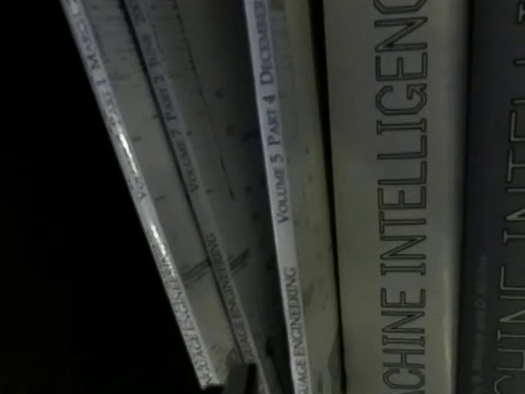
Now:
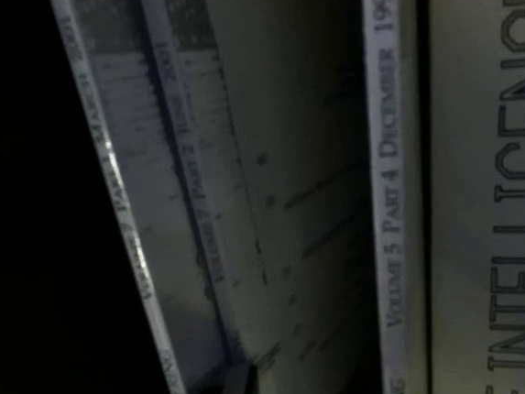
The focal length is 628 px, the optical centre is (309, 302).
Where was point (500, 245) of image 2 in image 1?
[383, 169]
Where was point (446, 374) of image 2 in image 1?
[349, 280]
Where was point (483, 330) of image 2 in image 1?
[375, 240]
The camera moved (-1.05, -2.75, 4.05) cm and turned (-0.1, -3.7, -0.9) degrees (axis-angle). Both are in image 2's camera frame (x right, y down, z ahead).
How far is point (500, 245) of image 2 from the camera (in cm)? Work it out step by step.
In image 1: (383, 169)
Lens distortion: small
Without the rotation = (383, 169) rotated by (0.1, 3.7, 0.9) degrees = (427, 168)
Shift in y = 168 - 245 = -77 px
Pixels from centre = 168 - 302 = -134 px
Depth = (focal length * move down - pixels from centre * move ahead) / shift = (628 * (-2.75) - (-134) * 4.05) / (-77) = (-1727 - (-542.7)) / (-77) = -1184.3 / (-77) = 15.4 cm
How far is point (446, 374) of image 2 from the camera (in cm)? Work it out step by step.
In image 1: (349, 280)
Lens distortion: small
Without the rotation = (349, 280) rotated by (0.1, 3.7, 0.9) degrees = (390, 280)
Shift in y = 280 - 374 = -94 px
Pixels from centre = 280 - 302 = -22 px
Depth = (focal length * move down - pixels from centre * move ahead) / shift = (628 * (-2.75) - (-22) * 4.05) / (-94) = (-1727 - (-89.1)) / (-94) = -1637.9 / (-94) = 17.4 cm
